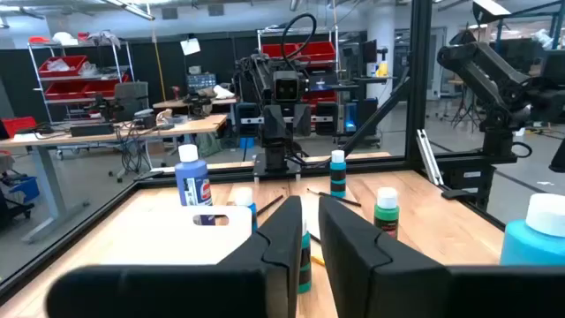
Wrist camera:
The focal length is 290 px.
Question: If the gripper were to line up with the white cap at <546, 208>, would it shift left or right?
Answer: Right

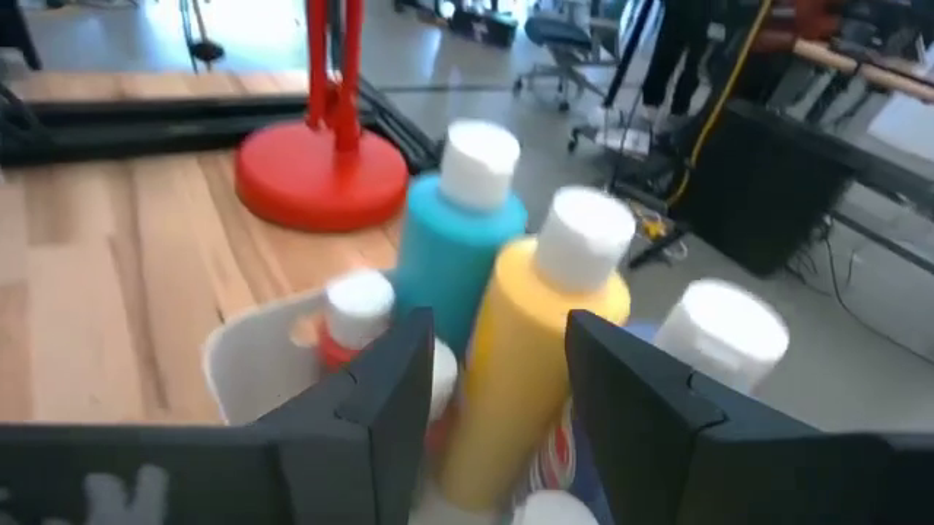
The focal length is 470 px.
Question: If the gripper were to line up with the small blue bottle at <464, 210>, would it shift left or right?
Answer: Left

